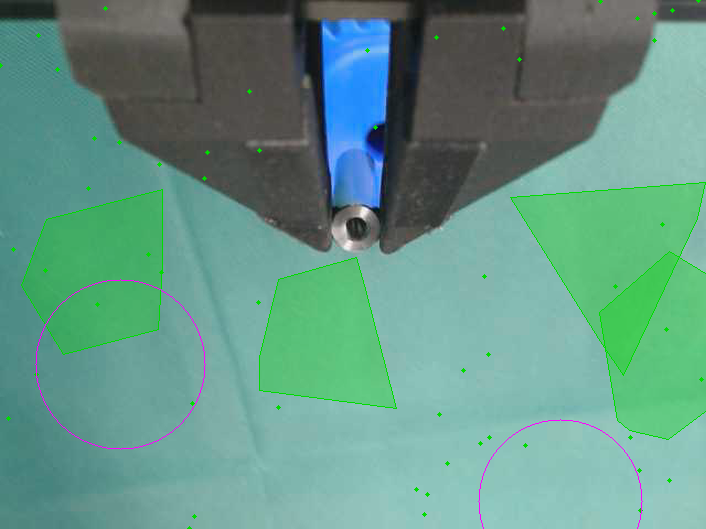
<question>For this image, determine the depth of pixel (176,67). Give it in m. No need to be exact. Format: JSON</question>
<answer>{"value_m": 0.08}</answer>
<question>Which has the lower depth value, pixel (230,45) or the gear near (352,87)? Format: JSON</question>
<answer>{"value": "pixel (230,45)"}</answer>
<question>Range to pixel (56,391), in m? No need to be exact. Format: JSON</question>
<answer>{"value_m": 0.33}</answer>
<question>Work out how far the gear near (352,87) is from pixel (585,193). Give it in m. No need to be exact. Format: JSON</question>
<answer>{"value_m": 0.12}</answer>
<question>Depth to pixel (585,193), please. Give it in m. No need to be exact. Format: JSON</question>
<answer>{"value_m": 0.29}</answer>
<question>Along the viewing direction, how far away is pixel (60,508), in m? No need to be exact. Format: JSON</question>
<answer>{"value_m": 0.36}</answer>
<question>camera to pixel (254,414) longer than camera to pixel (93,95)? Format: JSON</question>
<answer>{"value": true}</answer>
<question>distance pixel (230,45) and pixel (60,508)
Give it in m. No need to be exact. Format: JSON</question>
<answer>{"value_m": 0.35}</answer>
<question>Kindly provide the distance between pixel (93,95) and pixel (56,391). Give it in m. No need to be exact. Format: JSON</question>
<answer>{"value_m": 0.14}</answer>
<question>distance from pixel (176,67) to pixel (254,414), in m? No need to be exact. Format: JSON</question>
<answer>{"value_m": 0.27}</answer>
